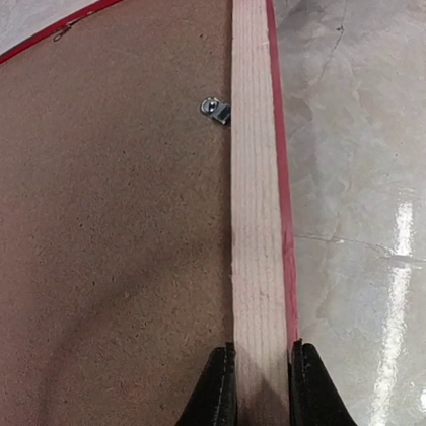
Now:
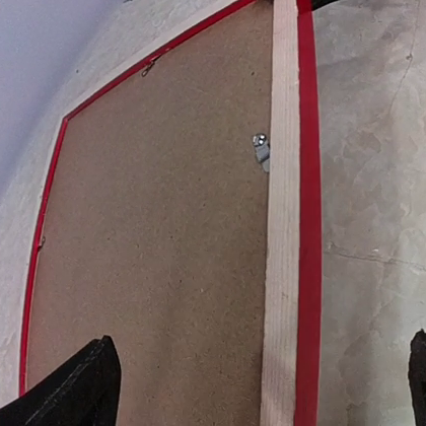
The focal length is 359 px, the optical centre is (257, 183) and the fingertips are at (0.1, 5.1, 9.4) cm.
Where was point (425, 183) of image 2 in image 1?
[364, 156]
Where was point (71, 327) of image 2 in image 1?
out of view
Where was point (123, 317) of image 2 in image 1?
[12, 334]
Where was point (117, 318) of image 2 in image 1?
[3, 335]
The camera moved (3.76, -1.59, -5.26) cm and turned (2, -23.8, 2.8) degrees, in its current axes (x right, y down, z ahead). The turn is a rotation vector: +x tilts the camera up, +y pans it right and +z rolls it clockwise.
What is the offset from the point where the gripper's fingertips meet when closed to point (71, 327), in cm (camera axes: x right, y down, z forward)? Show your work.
In image 1: out of view, so can't triangulate
Depth by eye ≈ 23.7 cm
Right of the camera ≈ -14.4 cm
Down from the camera ≈ 11.1 cm
From the fingertips = (right, down, depth) - fingertips = (-14.4, 11.1, 23.7) - (0.1, 5.1, 9.4) = (-14.5, 6.0, 14.3) cm
If I closed now, would that point be between the fingertips? no
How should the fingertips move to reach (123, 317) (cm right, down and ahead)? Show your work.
In image 1: (12, 334)
Lens distortion: too large to triangulate
Depth by eye ≈ 20.0 cm
Right of the camera ≈ -8.3 cm
Down from the camera ≈ 8.3 cm
From the fingertips = (right, down, depth) - fingertips = (-8.3, 8.3, 20.0) - (0.1, 5.1, 9.4) = (-8.4, 3.2, 10.6) cm
If I closed now, would that point be between the fingertips? no
